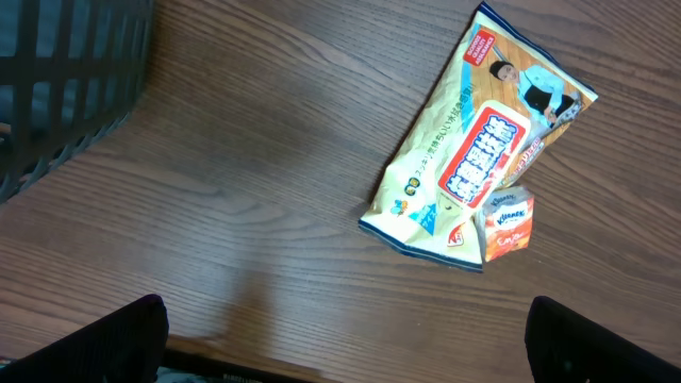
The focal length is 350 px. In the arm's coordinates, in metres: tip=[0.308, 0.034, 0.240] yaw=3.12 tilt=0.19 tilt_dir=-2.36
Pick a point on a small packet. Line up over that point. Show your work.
Small packet: pixel (504, 214)
Spot straight below the gripper: (307, 145)
Offset right in the image ≈ 0.192 m
Offset up in the image ≈ -0.064 m
Image right, in the arm's axes = (cos(yaw), sin(yaw)) = (cos(3.12), sin(3.12)) = (-1.000, 0.022)
Image up, in the arm's axes = (-sin(yaw), cos(yaw)) = (-0.022, -1.000)
Move = offset right · image right + offset up · image up = 0.192 · (-1.000, 0.022) + (-0.064) · (-0.022, -1.000) = (-0.191, 0.068) m
New position = tip + move = (0.308, 0.034) + (-0.191, 0.068) = (0.117, 0.102) m
Length of the move = √((-0.191)² + 0.068²) = 0.203 m
Lined up before moving (within 0.02 m)? 0.203 ≥ 0.02, so no
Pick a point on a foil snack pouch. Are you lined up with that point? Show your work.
Foil snack pouch: pixel (507, 101)
Spot straight below the gripper: (307, 145)
Offset right in the image ≈ 0.185 m
Offset up in the image ≈ 0.043 m
Image right, in the arm's axes = (cos(yaw), sin(yaw)) = (cos(3.12), sin(3.12)) = (-1.000, 0.022)
Image up, in the arm's axes = (-sin(yaw), cos(yaw)) = (-0.022, -1.000)
Move = offset right · image right + offset up · image up = 0.185 · (-1.000, 0.022) + 0.043 · (-0.022, -1.000) = (-0.186, -0.039) m
New position = tip + move = (0.308, 0.034) + (-0.186, -0.039) = (0.122, -0.005) m
Length of the move = √((-0.186)² + (-0.039)²) = 0.190 m
Lined up (within 0.02 m)? 0.190 ≥ 0.02, so no
